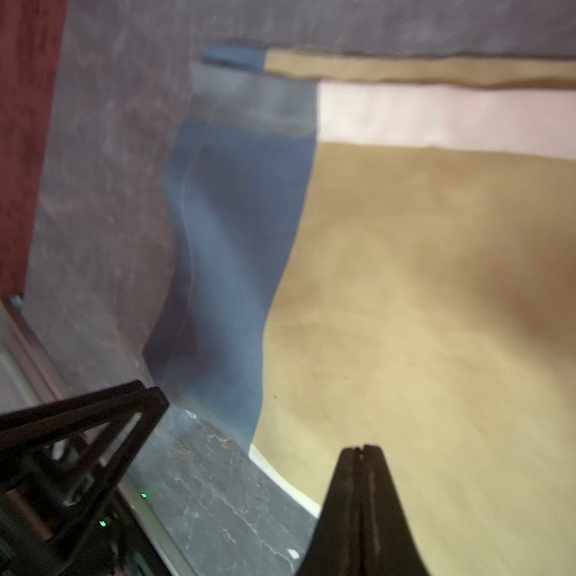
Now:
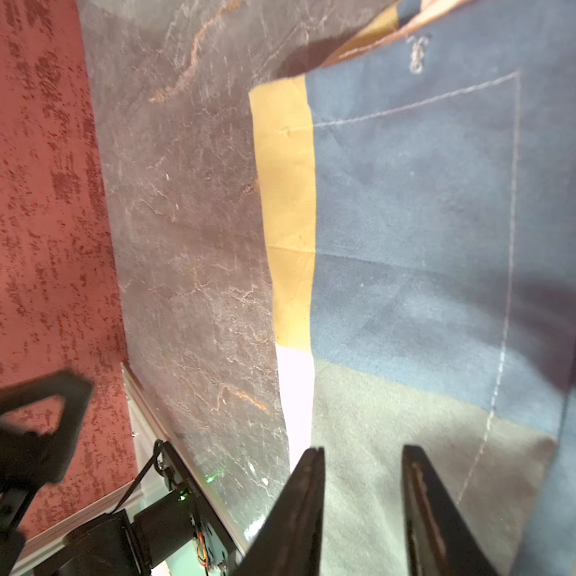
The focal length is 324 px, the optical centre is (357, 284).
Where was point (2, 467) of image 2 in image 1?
moved
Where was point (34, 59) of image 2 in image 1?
out of view
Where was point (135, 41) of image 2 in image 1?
out of view
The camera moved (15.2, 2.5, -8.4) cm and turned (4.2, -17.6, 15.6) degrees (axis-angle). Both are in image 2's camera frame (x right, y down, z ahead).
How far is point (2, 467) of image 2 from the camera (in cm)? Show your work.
Same point in image 1: it moved, so can't triangulate
Depth by eye ≈ 17.9 cm
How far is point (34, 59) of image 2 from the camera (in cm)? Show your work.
Same point in image 1: out of view, so can't triangulate
Depth by eye ≈ 43.5 cm
